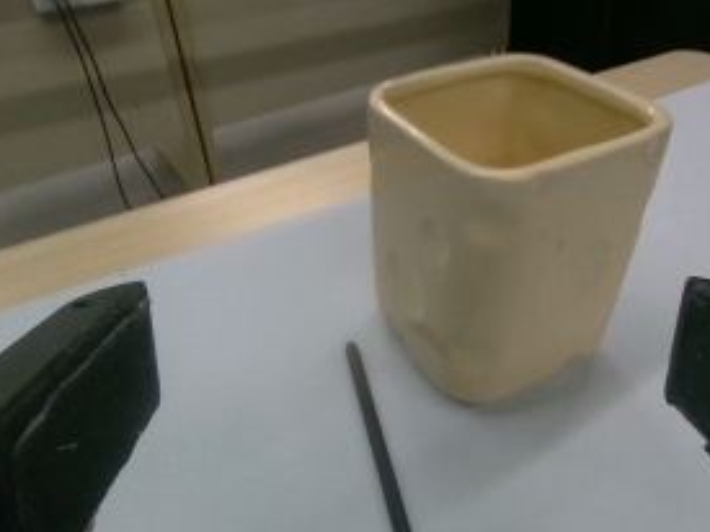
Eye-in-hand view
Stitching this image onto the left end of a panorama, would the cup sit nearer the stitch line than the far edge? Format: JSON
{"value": "yes"}

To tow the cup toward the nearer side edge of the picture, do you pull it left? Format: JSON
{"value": "no"}

